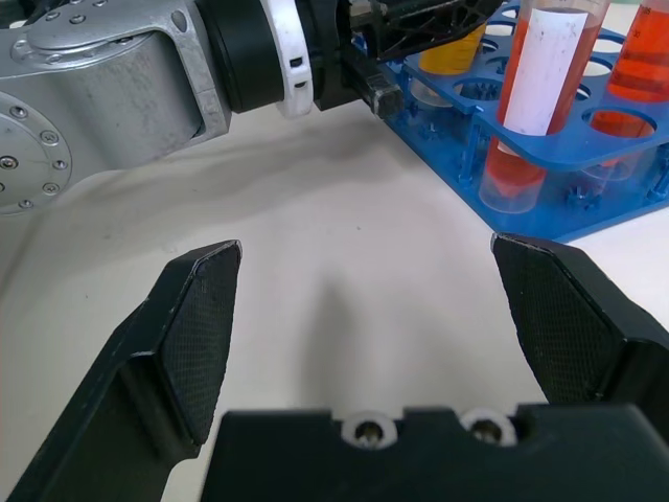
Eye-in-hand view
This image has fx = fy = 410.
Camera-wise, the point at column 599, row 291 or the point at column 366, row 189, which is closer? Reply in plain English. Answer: Between the point at column 599, row 291 and the point at column 366, row 189, the one that comes first in depth is the point at column 599, row 291.
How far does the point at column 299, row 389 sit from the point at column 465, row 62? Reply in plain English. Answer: The distance from the point at column 465, row 62 to the point at column 299, row 389 is 18.3 centimetres.
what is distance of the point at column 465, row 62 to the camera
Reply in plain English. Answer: The point at column 465, row 62 is at a depth of 21.5 centimetres.
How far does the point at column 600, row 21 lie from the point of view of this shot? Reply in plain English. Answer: From where the picture was taken, the point at column 600, row 21 is about 14.1 centimetres away.
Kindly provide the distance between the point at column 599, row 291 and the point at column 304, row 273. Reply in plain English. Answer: In the real scene, the point at column 599, row 291 and the point at column 304, row 273 are separated by 12.3 centimetres, point to point.
